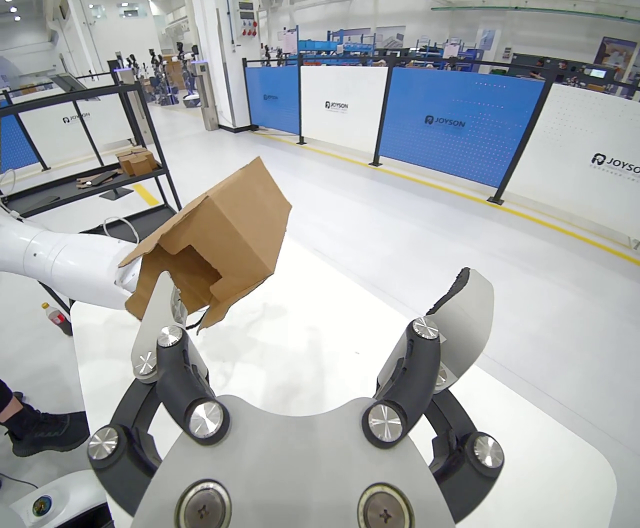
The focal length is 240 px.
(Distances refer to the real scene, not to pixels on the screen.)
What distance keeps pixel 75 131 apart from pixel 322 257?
3.877 metres

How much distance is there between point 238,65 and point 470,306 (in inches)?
180.18

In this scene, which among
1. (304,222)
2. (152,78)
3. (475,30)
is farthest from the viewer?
(152,78)

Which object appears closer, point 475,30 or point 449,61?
point 449,61

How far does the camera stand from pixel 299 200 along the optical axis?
2261 mm

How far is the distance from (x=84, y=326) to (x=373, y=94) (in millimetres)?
3178

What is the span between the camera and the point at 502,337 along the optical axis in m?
1.156

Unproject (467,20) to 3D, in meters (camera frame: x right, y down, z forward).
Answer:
(2.417, -3.416, 3.001)

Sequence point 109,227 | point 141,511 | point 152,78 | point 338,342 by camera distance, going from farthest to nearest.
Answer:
point 152,78, point 109,227, point 338,342, point 141,511

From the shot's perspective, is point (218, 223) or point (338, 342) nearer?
point (218, 223)

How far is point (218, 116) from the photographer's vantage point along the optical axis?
160.12 inches

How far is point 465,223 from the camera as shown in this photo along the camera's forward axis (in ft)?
6.264

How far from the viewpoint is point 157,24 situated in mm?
3974

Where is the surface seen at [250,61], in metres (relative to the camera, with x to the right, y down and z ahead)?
(-0.719, -2.878, 3.386)

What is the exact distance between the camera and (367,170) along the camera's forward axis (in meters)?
2.789

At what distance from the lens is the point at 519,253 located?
1.614 metres

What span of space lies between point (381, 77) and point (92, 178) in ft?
9.132

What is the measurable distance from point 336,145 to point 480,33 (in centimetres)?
267.6

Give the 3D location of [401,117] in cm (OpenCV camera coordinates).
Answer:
(110.6, -155.3, 252.4)

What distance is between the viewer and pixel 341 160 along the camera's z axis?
307.4cm

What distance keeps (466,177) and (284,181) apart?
1.898 m

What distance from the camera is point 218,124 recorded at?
4.141 metres

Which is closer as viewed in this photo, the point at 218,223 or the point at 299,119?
the point at 218,223
